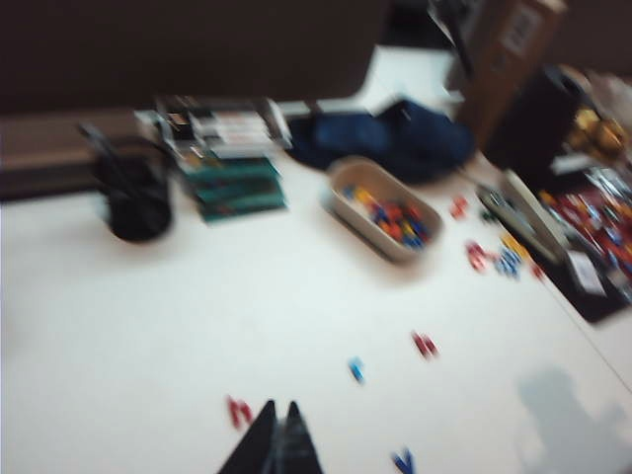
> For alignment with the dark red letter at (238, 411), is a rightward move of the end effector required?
No.
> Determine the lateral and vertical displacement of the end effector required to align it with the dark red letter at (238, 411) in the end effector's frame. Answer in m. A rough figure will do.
0.09 m left, 0.32 m down.
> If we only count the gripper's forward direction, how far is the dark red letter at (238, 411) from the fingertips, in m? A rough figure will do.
0.27 m.
